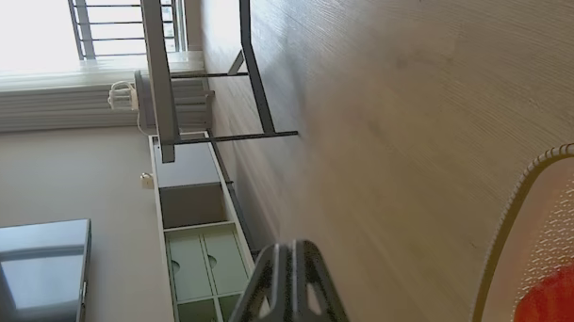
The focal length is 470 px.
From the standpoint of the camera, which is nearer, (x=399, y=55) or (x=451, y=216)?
(x=451, y=216)

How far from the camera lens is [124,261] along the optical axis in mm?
2373

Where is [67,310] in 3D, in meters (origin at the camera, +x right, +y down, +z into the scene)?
(-0.927, 0.634, 1.948)

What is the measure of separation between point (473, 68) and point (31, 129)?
3.644m

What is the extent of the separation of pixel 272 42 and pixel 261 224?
36.00 inches

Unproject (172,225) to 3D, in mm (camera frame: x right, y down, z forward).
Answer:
(-586, 334, 2384)

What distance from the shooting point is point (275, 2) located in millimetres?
1762

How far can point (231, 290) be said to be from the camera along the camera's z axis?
1.778 metres

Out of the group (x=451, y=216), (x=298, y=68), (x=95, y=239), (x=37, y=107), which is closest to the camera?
(x=451, y=216)

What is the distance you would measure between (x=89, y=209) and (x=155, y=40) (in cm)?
170.6

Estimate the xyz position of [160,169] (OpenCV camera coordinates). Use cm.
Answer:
(-66.1, 5.1, 246.1)

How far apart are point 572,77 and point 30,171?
3246 mm

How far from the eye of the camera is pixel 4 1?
346.5cm

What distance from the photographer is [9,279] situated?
6.842 feet

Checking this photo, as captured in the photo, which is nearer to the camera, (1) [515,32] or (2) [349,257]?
(1) [515,32]

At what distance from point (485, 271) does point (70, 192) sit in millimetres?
2858

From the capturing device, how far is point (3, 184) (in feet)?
9.653

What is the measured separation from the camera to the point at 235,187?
9.627 feet

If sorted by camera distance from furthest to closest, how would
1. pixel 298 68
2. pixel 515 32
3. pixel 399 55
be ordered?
pixel 298 68 > pixel 399 55 > pixel 515 32

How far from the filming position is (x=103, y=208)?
2.753 meters

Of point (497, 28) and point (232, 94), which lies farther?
point (232, 94)

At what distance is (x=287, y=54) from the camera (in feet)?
5.499

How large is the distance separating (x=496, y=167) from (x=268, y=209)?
5.053 feet
